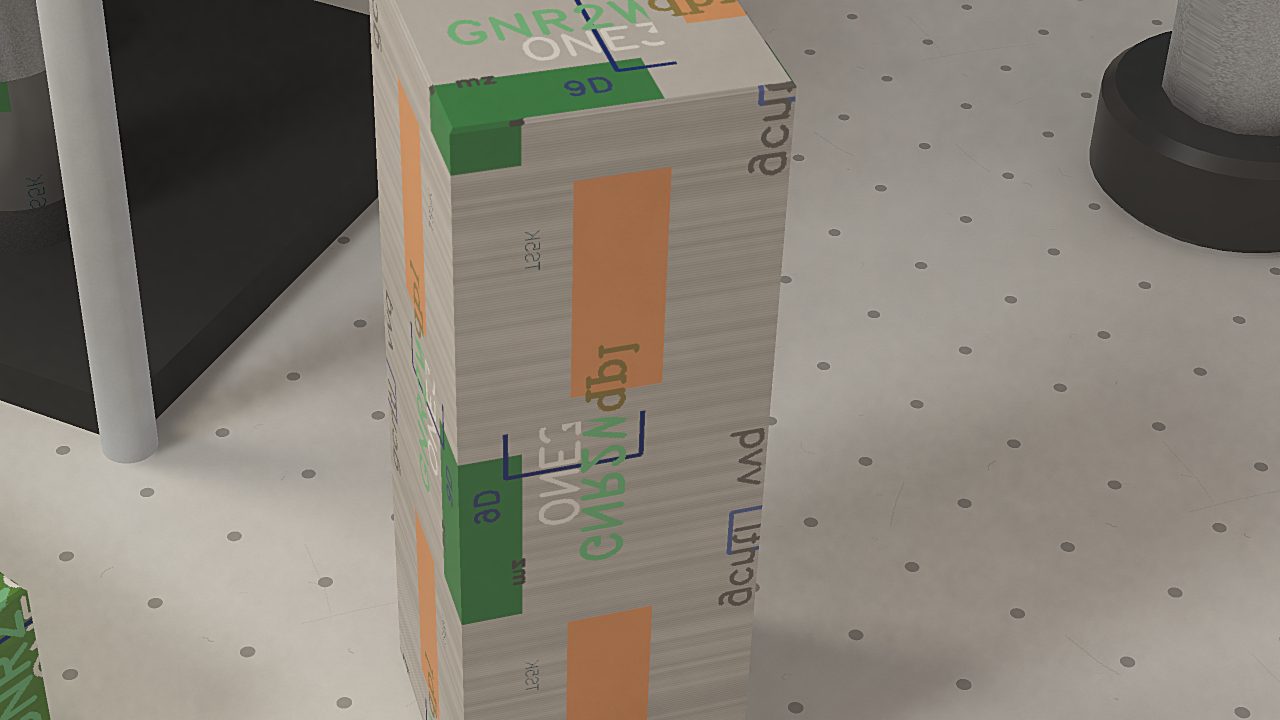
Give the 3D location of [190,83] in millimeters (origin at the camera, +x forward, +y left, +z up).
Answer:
(794, 152, 94)

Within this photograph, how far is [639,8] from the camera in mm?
464

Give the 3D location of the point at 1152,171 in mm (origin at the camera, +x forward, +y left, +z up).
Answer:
(753, -165, 61)

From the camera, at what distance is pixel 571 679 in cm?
52.5

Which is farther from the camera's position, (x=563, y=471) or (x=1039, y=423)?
(x=1039, y=423)

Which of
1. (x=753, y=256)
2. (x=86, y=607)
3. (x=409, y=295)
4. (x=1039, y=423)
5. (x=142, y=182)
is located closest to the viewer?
(x=753, y=256)

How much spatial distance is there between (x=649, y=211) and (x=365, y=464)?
0.769 ft

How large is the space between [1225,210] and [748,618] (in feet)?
0.952

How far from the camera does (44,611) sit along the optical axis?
0.615m

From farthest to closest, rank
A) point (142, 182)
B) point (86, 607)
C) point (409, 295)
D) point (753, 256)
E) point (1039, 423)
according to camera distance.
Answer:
point (142, 182) → point (1039, 423) → point (86, 607) → point (409, 295) → point (753, 256)

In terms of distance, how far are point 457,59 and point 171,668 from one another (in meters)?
0.222

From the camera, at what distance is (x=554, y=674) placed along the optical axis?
0.522 meters

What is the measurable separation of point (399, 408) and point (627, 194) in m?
0.115

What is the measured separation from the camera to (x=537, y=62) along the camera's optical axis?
447 millimetres

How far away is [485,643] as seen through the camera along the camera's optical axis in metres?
0.510

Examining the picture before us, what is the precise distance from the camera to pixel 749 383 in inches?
19.17

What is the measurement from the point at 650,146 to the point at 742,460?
0.283 ft

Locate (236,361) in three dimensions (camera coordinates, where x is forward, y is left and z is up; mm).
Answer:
(700, 120, 0)

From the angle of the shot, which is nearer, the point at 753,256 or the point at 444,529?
the point at 753,256

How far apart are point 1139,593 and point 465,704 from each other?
207mm

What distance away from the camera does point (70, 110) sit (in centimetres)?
59.0

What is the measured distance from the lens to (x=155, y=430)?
66.4cm

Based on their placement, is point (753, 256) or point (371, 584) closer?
point (753, 256)
